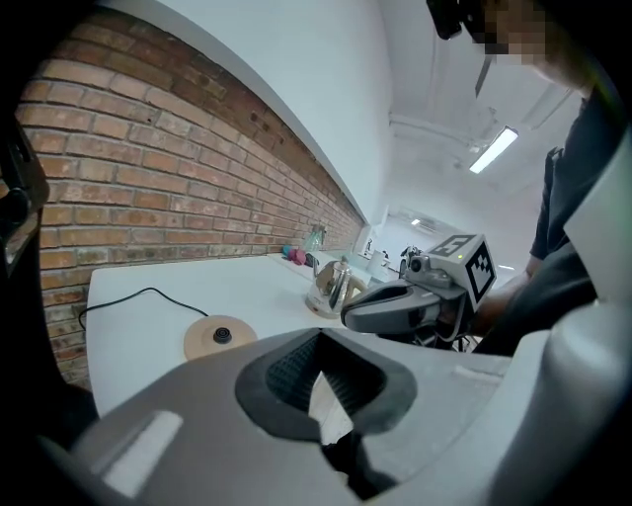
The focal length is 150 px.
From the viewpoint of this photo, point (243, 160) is 51.8 cm away.
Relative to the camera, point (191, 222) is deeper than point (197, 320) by 16.9 cm.
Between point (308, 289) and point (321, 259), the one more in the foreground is point (308, 289).
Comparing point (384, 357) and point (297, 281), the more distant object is point (297, 281).
